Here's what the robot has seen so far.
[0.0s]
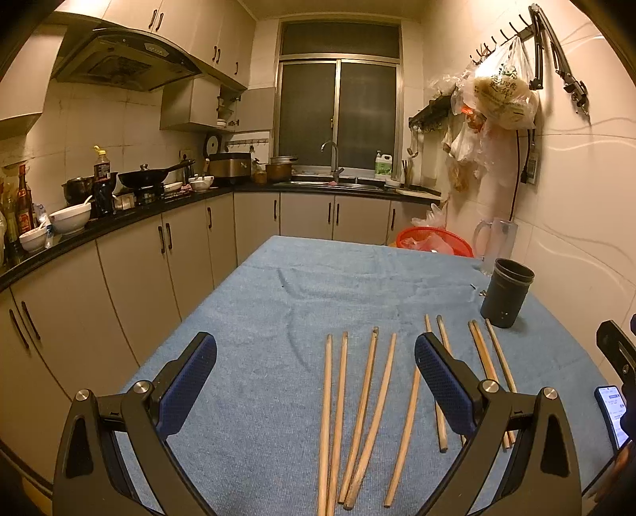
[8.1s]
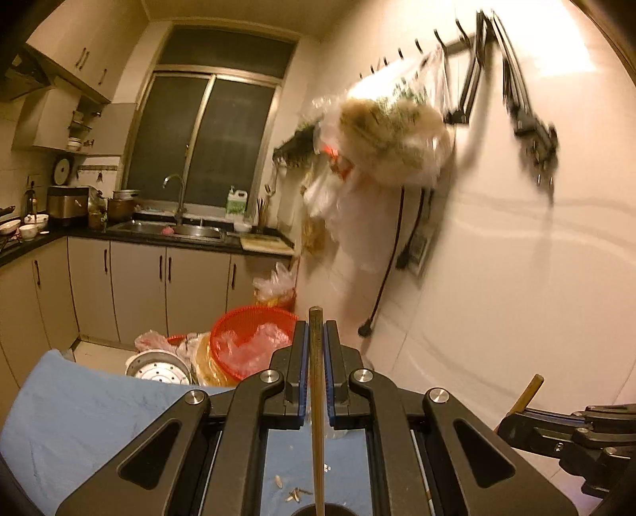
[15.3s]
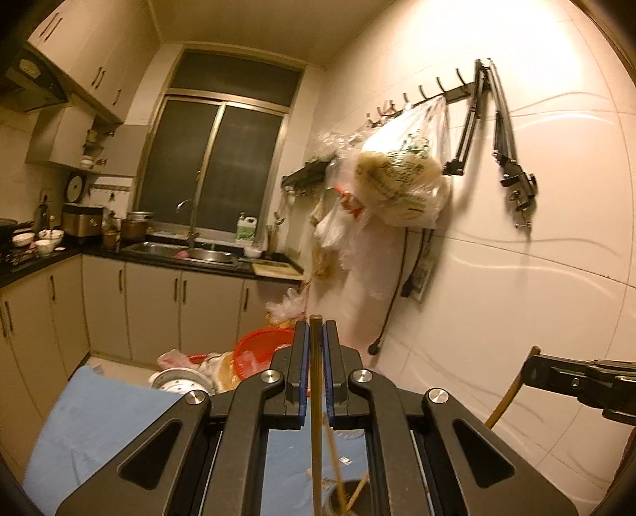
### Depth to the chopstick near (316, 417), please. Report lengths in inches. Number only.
4.6

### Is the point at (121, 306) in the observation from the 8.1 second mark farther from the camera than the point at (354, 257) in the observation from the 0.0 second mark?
Yes

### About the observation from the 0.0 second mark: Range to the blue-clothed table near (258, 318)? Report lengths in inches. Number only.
13.1

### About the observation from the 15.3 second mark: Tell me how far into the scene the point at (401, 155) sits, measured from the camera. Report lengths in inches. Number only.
17.6

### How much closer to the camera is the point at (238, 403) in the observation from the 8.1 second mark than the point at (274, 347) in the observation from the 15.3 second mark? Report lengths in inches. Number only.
31.7

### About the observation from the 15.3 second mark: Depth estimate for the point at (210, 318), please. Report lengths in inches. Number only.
51.6

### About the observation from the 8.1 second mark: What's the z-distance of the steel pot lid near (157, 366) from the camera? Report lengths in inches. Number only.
25.2

